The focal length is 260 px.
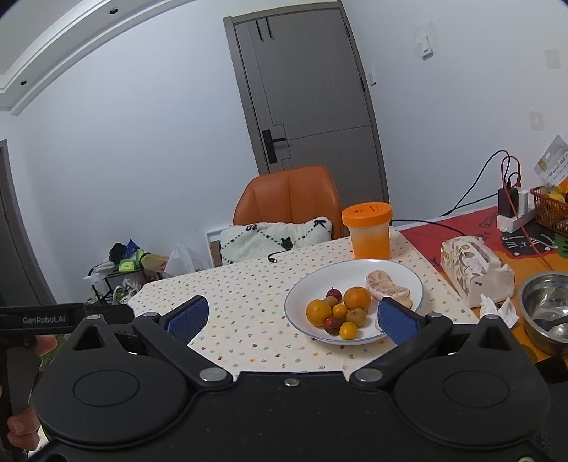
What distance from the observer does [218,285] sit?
57.2 centimetres

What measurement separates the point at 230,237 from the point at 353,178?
3.583ft

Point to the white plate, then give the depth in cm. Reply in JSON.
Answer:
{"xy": [309, 284], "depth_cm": 43.3}

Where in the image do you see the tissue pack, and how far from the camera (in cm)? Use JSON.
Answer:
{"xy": [472, 270], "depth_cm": 30.1}

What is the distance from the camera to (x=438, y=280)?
14.99 inches

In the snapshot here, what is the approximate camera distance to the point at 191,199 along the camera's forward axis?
1.778m

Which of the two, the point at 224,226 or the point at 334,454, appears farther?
the point at 224,226

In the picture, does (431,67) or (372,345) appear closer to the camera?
(372,345)

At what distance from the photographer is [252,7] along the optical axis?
135.9 cm

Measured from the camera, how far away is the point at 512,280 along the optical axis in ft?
0.914

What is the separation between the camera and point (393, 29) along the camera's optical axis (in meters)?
0.970

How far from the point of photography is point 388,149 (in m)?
1.612

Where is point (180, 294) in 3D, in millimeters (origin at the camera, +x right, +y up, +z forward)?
(-255, -138, 564)

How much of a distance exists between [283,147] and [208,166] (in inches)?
20.77

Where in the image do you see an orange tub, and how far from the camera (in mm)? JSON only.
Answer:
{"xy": [369, 231], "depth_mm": 477}

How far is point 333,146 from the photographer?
5.636 ft

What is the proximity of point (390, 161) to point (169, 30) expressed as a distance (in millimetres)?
1873

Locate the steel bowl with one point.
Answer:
[547, 313]

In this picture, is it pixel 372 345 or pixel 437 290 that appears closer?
pixel 372 345

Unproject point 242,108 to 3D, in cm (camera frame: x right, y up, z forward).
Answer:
(-32.4, 83.9, 160.1)

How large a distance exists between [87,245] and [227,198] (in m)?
1.386
